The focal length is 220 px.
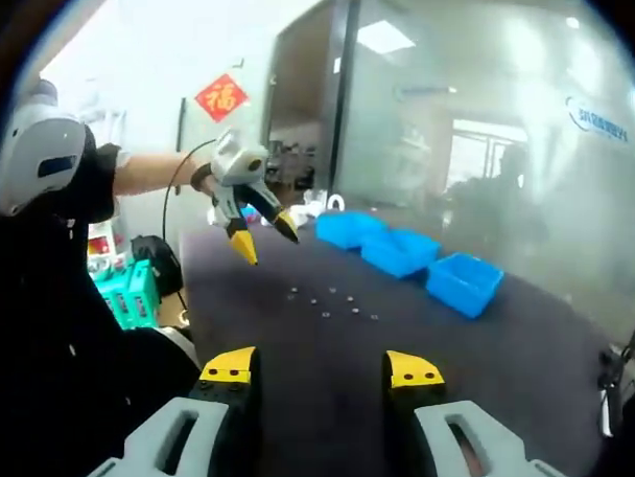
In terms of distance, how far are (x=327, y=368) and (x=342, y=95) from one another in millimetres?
1056

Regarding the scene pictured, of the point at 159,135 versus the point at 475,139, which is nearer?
the point at 475,139

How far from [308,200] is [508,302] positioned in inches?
29.02

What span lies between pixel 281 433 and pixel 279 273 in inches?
10.85

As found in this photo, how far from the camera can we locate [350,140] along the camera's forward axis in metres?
0.921

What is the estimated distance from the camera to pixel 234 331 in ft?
0.763

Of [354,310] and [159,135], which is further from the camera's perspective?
[159,135]

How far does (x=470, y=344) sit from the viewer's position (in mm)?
218

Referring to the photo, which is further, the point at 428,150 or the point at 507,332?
the point at 428,150

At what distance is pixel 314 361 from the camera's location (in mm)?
204

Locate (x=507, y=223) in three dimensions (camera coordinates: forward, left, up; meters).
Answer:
(0.451, -0.527, 0.051)

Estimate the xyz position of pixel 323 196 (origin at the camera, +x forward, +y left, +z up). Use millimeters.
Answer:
(848, -22, 164)

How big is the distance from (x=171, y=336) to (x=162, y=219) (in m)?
1.537

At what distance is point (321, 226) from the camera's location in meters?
0.569

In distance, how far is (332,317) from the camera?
278mm

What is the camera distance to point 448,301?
31.2 centimetres

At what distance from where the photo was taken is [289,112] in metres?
1.419
